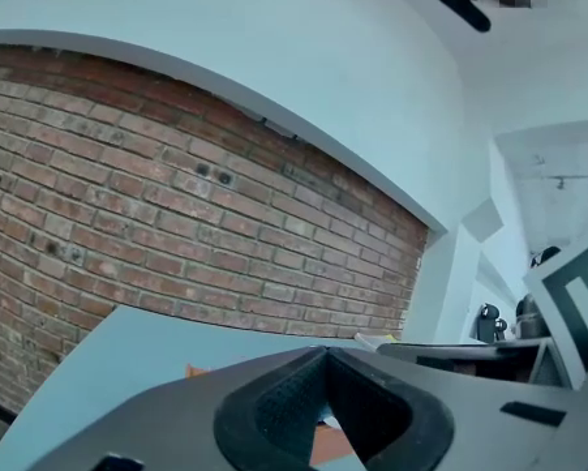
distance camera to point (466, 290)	0.860 m.
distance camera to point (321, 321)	0.708 m.
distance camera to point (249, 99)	0.517 m.
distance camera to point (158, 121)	0.501 m.
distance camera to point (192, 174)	0.547 m.
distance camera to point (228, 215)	0.588 m.
